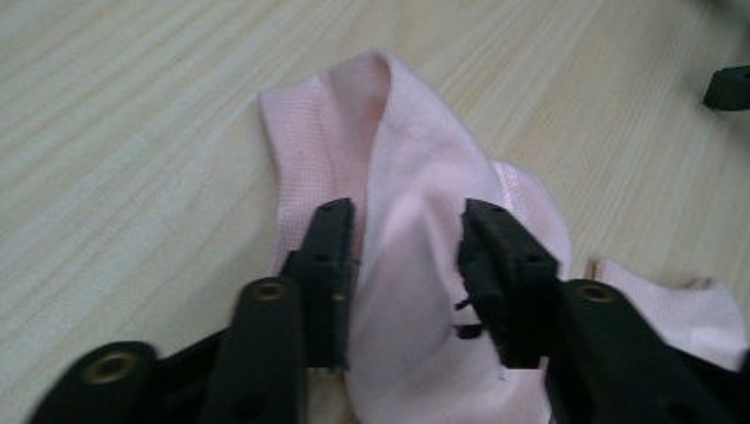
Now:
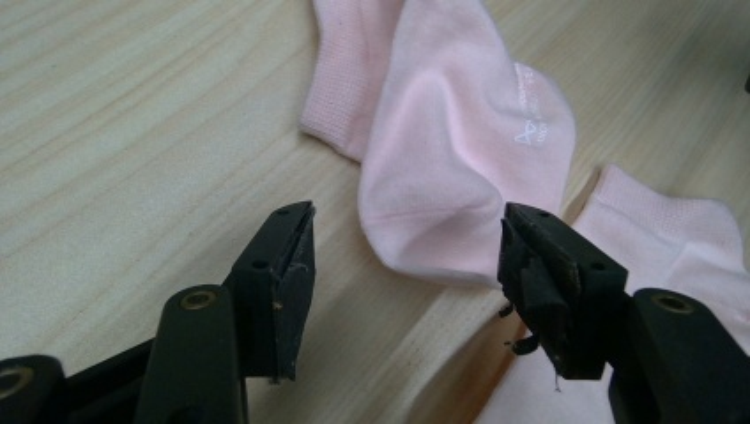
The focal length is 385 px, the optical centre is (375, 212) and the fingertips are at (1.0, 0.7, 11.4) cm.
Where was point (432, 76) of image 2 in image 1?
[410, 203]
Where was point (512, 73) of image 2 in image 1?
[494, 178]
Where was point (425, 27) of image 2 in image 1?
[399, 156]
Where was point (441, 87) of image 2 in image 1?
[421, 214]
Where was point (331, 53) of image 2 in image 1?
[294, 192]
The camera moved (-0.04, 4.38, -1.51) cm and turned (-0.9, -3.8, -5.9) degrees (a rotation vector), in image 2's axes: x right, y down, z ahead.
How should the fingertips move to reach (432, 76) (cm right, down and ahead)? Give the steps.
In image 1: (410, 203)
Lens distortion: small
With the camera's turn undone = (410, 203) rotated by (0.9, 3.8, 5.9) degrees = (437, 202)
Shift in y = 202 - 76 = 126 px
Pixels from centre = 202 - 212 = -10 px
Depth = (focal length × move down - pixels from centre × move ahead) / shift = (385 × 4.38 - (-10) × (-1.51)) / 126 = (1686.3 - 15.1) / 126 = 1671.2 / 126 = 13.3 cm
Right of the camera = (x - centre x) × depth / focal length = (432 - 375) × 13.3 / 385 = 2.0 cm
Down from the camera = (y - centre y) × depth / focal length = (76 - 212) × 13.3 / 385 = -4.7 cm
Offset = (right, down, depth) - fingertips = (2.0, -4.7, 13.3) - (1.0, 0.7, 11.4) = (1.0, -5.4, 1.9) cm
Is that point where the fingertips would close? no
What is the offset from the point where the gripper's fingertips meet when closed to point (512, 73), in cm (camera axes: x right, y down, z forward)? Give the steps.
In image 1: (494, 178)
Lens distortion: small
With the camera's turn undone = (494, 178) rotated by (0.9, 3.8, 5.9) degrees = (526, 185)
Shift in y = 185 - 73 = 112 px
Pixels from centre = 185 - 212 = -27 px
Depth = (focal length × move down - pixels from centre × move ahead) / shift = (385 × 4.38 - (-27) × (-1.51)) / 112 = (1686.3 - 40.77) / 112 = 1645.53 / 112 = 14.7 cm
Right of the camera = (x - centre x) × depth / focal length = (512 - 375) × 14.7 / 385 = 5.2 cm
Down from the camera = (y - centre y) × depth / focal length = (73 - 212) × 14.7 / 385 = -5.3 cm
Offset = (right, down, depth) - fingertips = (5.2, -5.3, 14.7) - (1.0, 0.7, 11.4) = (4.2, -6.0, 3.3) cm
Is that point where the fingertips would close? no
